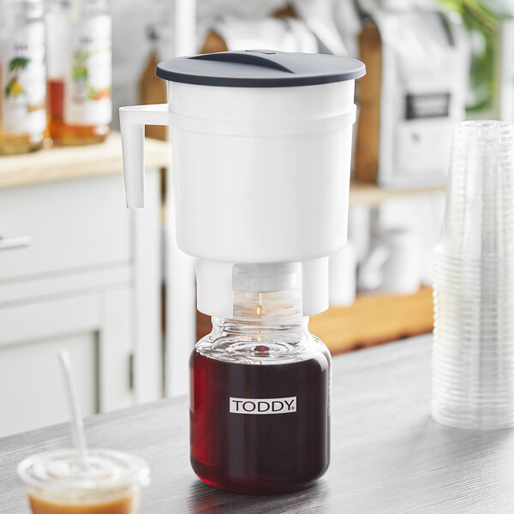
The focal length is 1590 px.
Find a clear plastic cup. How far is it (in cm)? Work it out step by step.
Position in the image: (83, 483)
Endpoints: (23, 481), (148, 481)
Size in the image = 148 - 23 = 125 px
Actual size ~ 9.4 cm
Depth = focal length * actual size / size in the image = 1590 * 9.4 / 125 = 119.6 cm
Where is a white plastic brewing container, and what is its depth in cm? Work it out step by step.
Position in the image: (254, 178)
Endpoints: (184, 83), (325, 307)
Size in the image = sqrt((325 - 184)**2 + (307 - 83)**2) = 265 px
Actual size ~ 22.3 cm
Depth = focal length * actual size / size in the image = 1590 * 22.3 / 265 = 133.8 cm
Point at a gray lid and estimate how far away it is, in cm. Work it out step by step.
Position in the image: (260, 68)
Endpoints: (158, 68), (365, 68)
Size in the image = 365 - 158 = 207 px
Actual size ~ 17.3 cm
Depth = focal length * actual size / size in the image = 1590 * 17.3 / 207 = 132.9 cm
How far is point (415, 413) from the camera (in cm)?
158.1
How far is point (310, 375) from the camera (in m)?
1.385
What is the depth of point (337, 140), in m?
1.359
